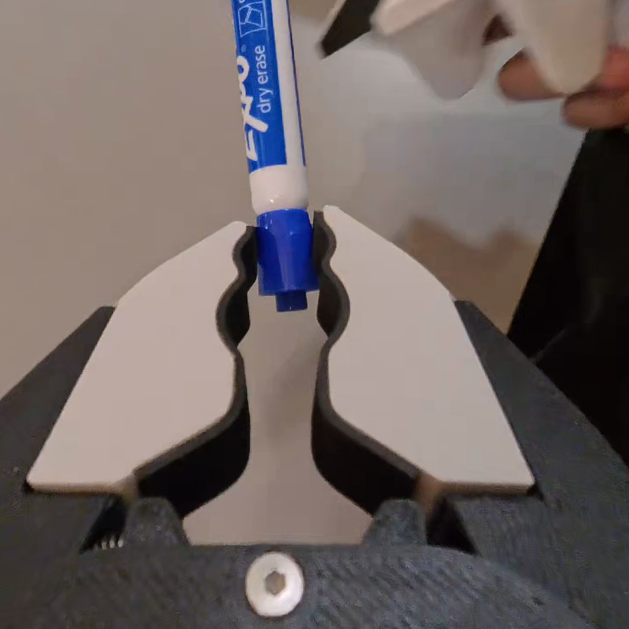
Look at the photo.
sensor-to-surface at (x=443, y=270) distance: 10.7 inches
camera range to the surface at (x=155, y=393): 3.0 inches
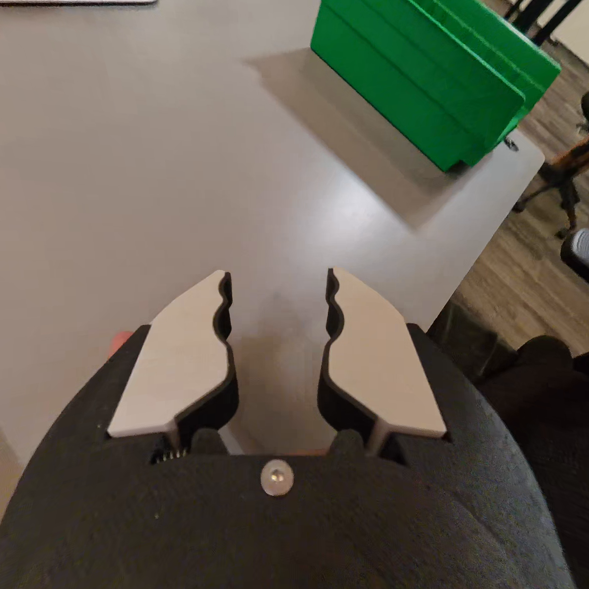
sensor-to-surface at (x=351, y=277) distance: 4.7 inches
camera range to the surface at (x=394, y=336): 3.5 inches
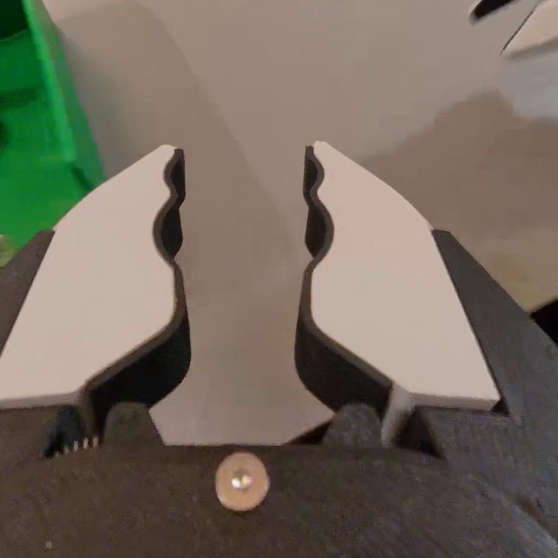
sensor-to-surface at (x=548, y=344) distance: 3.0 inches
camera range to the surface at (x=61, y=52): 12.0 inches
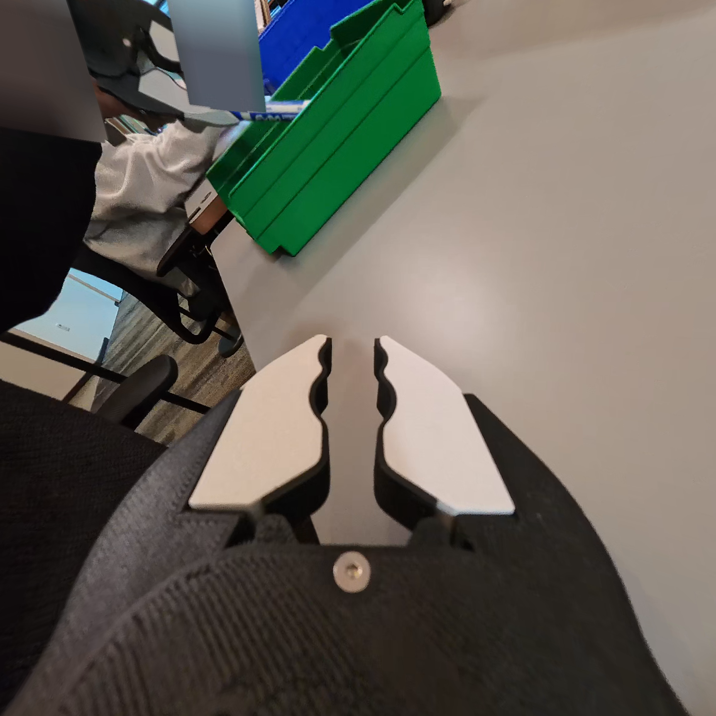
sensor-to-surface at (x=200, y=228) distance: 25.7 inches
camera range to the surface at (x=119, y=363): 123.1 inches
